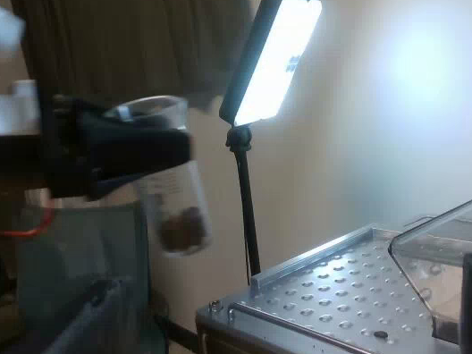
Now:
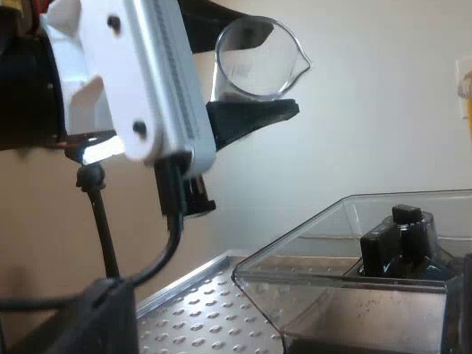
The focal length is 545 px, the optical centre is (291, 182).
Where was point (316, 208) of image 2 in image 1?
[457, 191]
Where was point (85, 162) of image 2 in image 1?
[236, 123]
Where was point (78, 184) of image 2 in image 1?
[227, 144]
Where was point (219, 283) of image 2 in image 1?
[363, 254]
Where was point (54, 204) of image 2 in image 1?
[203, 160]
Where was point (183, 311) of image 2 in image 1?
[328, 276]
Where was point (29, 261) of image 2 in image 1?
hidden
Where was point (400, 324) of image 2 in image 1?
out of view
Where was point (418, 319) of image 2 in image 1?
out of view
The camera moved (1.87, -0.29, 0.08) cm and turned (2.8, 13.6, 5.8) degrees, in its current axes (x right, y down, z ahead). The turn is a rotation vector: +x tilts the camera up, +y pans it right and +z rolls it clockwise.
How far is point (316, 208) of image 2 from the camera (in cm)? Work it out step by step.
In image 1: (457, 191)
Lens distortion: small
With the camera's turn undone = (457, 191) rotated by (-2.8, -13.6, -5.8) degrees = (324, 207)
Parallax in x = 324 - 316 = 8 px, too small to triangulate
Depth by eye ~ 126.5 cm
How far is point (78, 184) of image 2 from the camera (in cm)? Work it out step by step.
In image 1: (227, 144)
Lens distortion: small
With the camera's turn undone = (227, 144) rotated by (-2.8, -13.6, -5.8) degrees = (87, 183)
Parallax in x = 87 - 78 = 9 px, too small to triangulate
Depth by eye ~ 127.2 cm
